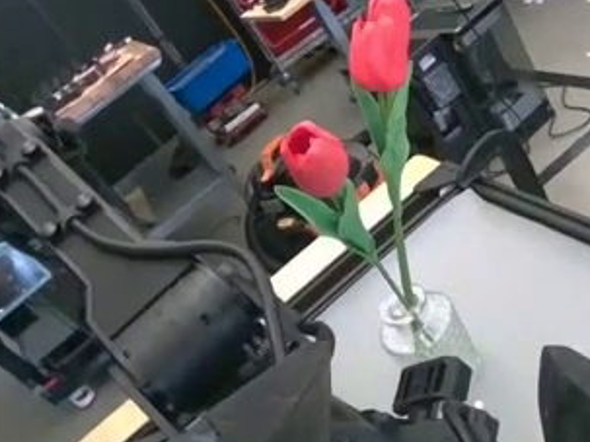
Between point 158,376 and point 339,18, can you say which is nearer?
point 158,376

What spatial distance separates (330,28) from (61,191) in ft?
10.088

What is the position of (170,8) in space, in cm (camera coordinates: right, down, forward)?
(-81.1, -141.0, 444.1)

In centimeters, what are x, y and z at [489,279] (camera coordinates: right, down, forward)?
(20.1, 6.0, 62.8)

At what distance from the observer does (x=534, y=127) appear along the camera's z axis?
2386 millimetres

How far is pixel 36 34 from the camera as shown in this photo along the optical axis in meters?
4.308

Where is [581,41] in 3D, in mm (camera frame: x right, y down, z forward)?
(1276, -802, 2710)

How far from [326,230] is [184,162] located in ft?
9.995

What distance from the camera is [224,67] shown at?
4351mm

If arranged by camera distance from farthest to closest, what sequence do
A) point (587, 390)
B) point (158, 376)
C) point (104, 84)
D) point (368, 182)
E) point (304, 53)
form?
point (304, 53) → point (104, 84) → point (368, 182) → point (158, 376) → point (587, 390)

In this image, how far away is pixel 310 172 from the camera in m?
0.341

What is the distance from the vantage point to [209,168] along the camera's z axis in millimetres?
3088

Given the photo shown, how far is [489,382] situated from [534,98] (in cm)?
208.8

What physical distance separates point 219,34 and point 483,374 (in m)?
4.314

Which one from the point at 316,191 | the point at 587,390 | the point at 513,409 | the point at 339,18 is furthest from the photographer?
the point at 339,18

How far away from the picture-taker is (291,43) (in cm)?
446.0

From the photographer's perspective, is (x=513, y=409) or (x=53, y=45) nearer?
(x=513, y=409)

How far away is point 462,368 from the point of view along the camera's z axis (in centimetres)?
39.7

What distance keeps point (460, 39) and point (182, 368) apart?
7.026 ft

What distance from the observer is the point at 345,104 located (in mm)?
3740

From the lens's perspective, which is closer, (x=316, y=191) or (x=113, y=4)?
(x=316, y=191)

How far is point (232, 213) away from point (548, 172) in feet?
5.460

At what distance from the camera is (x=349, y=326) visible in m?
0.702
